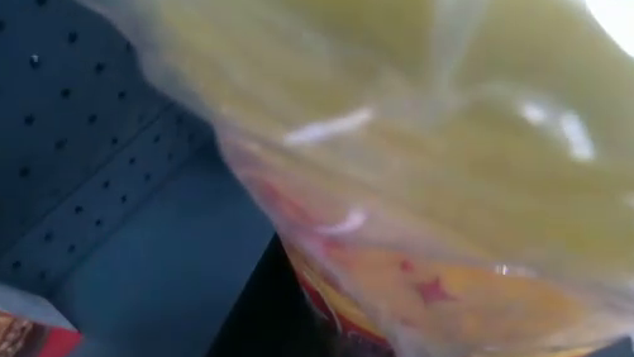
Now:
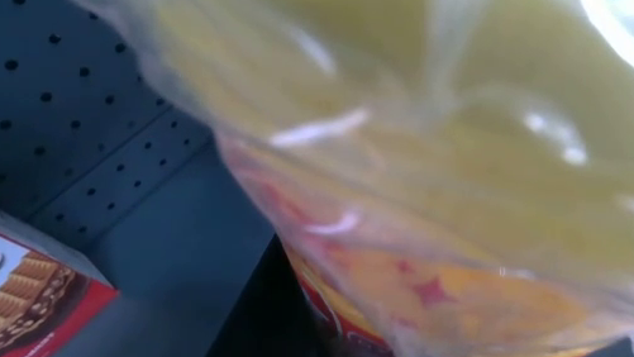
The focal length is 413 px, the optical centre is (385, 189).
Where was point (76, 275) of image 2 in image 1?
[34, 325]
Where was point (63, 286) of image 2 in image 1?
[21, 338]
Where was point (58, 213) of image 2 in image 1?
[16, 260]
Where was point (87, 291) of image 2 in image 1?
[48, 340]
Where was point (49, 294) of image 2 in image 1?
[6, 347]
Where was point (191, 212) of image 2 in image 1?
[155, 247]
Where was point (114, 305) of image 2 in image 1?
[79, 350]
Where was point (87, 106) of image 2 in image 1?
[37, 152]
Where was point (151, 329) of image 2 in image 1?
out of view
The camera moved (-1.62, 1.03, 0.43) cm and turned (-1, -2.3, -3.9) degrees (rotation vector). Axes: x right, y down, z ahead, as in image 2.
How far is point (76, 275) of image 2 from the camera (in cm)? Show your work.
Match in image 1: (34, 325)
Lens distortion: too large to triangulate
Estimated depth: about 24.9 cm
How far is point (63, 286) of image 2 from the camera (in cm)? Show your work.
Match in image 1: (21, 338)
Lens distortion: too large to triangulate
Estimated depth: about 24.5 cm
